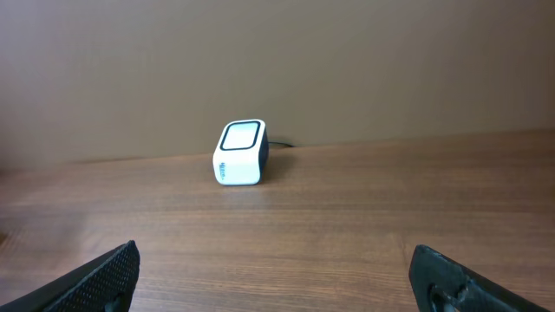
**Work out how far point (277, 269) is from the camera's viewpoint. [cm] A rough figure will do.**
33 centimeters

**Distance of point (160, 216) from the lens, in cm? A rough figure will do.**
48 centimeters

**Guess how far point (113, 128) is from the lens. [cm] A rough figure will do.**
72 centimeters

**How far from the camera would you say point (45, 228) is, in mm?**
506 millimeters

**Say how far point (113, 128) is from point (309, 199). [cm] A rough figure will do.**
56 centimeters

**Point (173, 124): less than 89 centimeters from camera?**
yes

